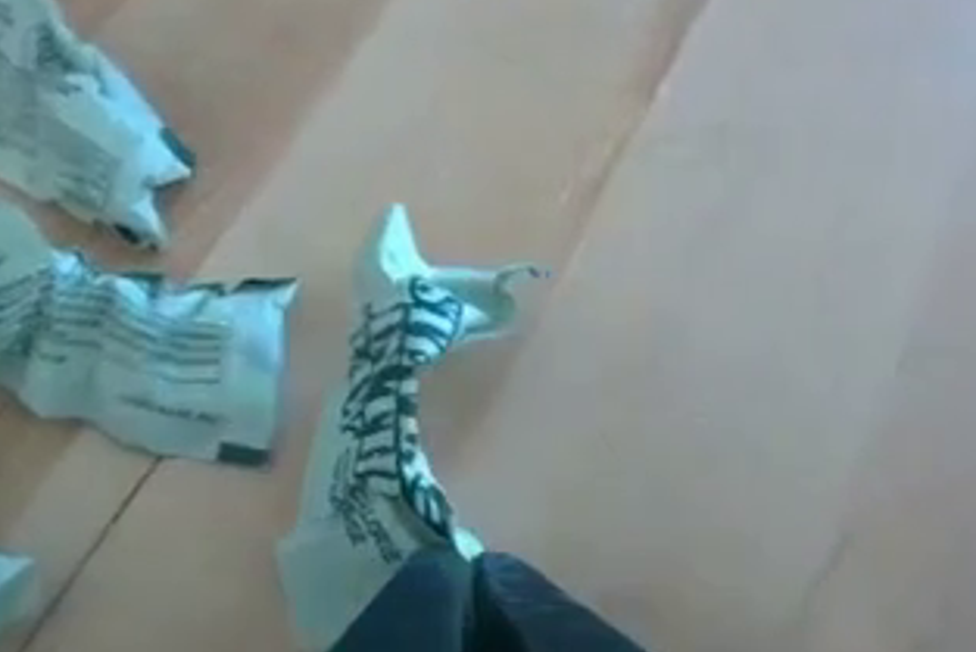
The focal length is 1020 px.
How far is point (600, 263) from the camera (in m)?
0.131
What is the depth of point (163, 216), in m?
0.142
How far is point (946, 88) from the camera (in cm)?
14.0
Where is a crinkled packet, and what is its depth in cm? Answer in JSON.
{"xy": [38, 113], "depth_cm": 14.1}
